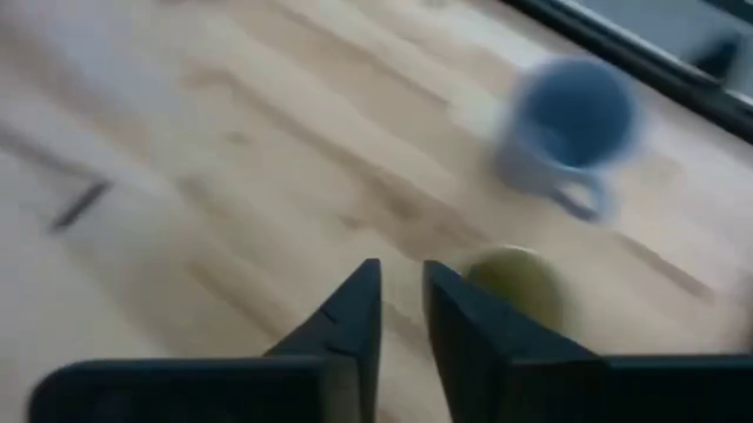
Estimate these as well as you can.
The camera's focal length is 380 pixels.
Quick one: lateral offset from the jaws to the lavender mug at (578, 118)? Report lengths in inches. 6.3 inches to the right.
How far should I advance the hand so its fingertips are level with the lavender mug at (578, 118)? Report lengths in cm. Approximately 23.2 centimeters.
